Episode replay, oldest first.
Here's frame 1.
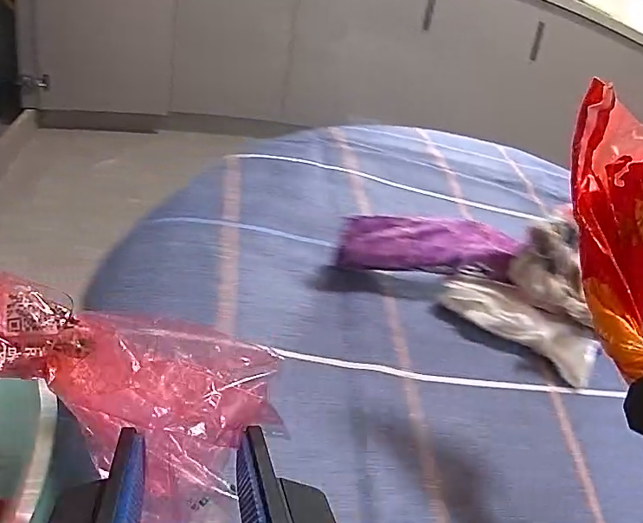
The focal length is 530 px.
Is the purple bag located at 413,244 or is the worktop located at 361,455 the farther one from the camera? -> the purple bag
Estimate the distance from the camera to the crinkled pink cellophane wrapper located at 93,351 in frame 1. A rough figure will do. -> 12 cm
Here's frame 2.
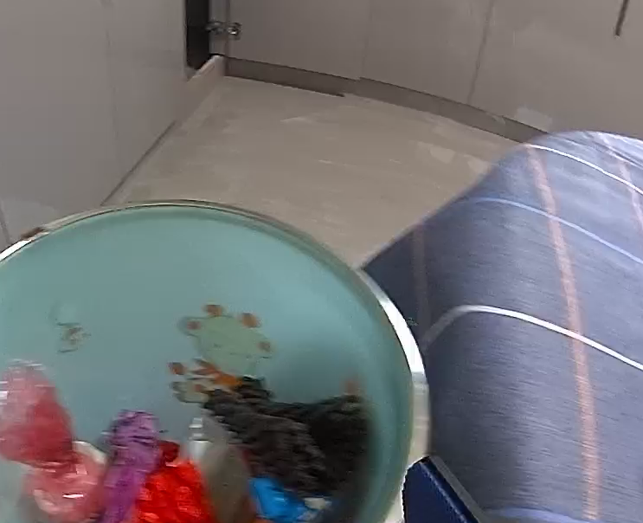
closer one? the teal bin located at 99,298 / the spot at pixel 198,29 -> the teal bin located at 99,298
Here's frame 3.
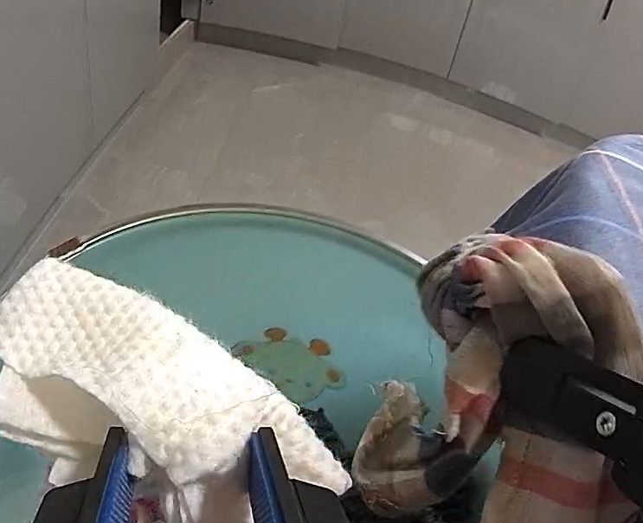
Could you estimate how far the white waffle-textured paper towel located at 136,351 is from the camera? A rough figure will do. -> 12 cm
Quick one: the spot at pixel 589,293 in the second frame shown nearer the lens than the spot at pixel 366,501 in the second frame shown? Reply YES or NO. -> NO
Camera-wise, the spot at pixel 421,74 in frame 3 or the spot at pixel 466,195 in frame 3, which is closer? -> the spot at pixel 466,195 in frame 3
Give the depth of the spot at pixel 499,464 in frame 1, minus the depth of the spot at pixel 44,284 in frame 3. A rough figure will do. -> 9 cm
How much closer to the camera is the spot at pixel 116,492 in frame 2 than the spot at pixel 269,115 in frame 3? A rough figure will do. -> 121 cm
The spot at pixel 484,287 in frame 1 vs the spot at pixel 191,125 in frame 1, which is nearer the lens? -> the spot at pixel 484,287 in frame 1
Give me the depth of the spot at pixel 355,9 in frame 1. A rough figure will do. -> 158 cm
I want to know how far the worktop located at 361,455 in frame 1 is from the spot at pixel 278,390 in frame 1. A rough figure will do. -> 4 cm
